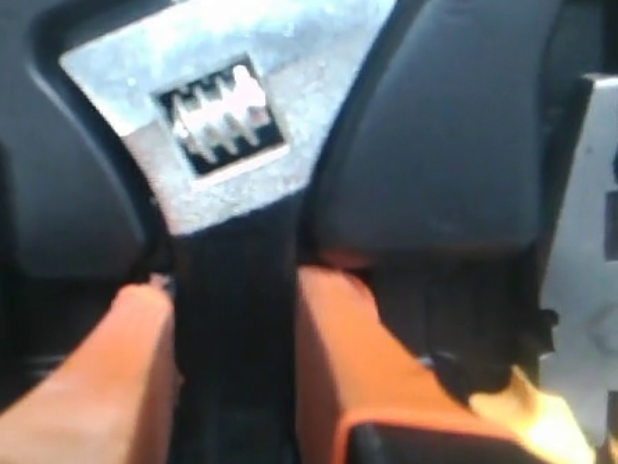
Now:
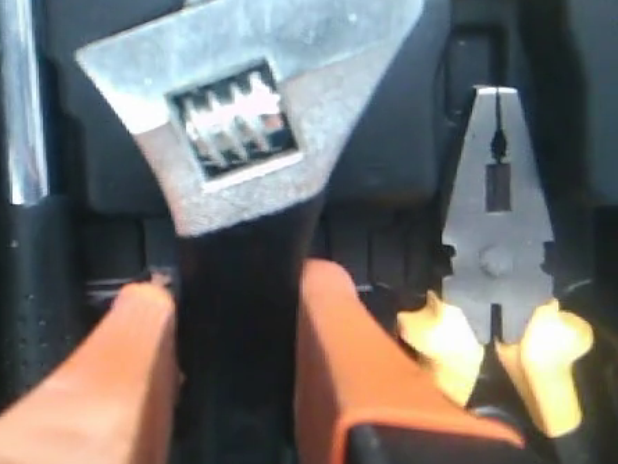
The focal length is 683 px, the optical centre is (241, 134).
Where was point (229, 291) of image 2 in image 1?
moved
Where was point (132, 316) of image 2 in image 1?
on the gripper
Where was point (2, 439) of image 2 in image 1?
on the gripper
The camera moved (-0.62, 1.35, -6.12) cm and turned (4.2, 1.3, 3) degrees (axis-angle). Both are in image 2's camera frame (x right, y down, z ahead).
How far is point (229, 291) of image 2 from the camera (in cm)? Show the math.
In image 1: it moved, so can't triangulate
Depth ≈ 11.0 cm
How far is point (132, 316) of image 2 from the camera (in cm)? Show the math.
In image 1: it moves with the camera, so can't triangulate
Depth ≈ 9.4 cm
